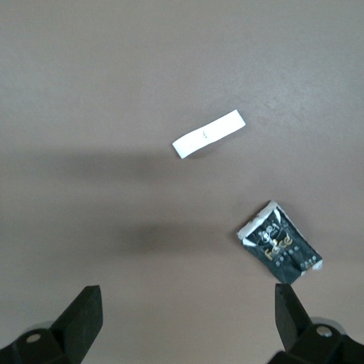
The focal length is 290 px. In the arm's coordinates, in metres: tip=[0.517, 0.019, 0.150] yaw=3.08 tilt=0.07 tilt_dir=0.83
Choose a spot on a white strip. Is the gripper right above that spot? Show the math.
White strip: at (208, 134)
Going straight down, the gripper lands at: (202, 215)
Offset right in the image ≈ 0.008 m
Offset up in the image ≈ 0.085 m
Image right, in the arm's axes = (cos(yaw), sin(yaw)) = (cos(3.08), sin(3.08)) = (-0.998, 0.062)
Image up, in the arm's axes = (-sin(yaw), cos(yaw)) = (-0.062, -0.998)
Move = offset right * image right + offset up * image up = 0.008 * (-0.998, 0.062) + 0.085 * (-0.062, -0.998) = (-0.013, -0.084) m
New position = tip + move = (0.517, 0.019) + (-0.013, -0.084) = (0.504, -0.065) m
Length of the move = sqrt((-0.013)^2 + (-0.084)^2) = 0.085 m
Lined up (within 0.02 m)? 0.085 >= 0.02, so no
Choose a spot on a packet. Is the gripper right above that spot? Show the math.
Packet: at (280, 243)
Going straight down, the gripper lands at: (202, 215)
Offset right in the image ≈ 0.075 m
Offset up in the image ≈ -0.019 m
Image right, in the arm's axes = (cos(yaw), sin(yaw)) = (cos(3.08), sin(3.08)) = (-0.998, 0.062)
Image up, in the arm's axes = (-sin(yaw), cos(yaw)) = (-0.062, -0.998)
Move = offset right * image right + offset up * image up = 0.075 * (-0.998, 0.062) + (-0.019) * (-0.062, -0.998) = (-0.074, 0.024) m
New position = tip + move = (0.517, 0.019) + (-0.074, 0.024) = (0.443, 0.043) m
Length of the move = sqrt((-0.074)^2 + 0.024^2) = 0.078 m
Lined up (within 0.02 m)? 0.078 >= 0.02, so no
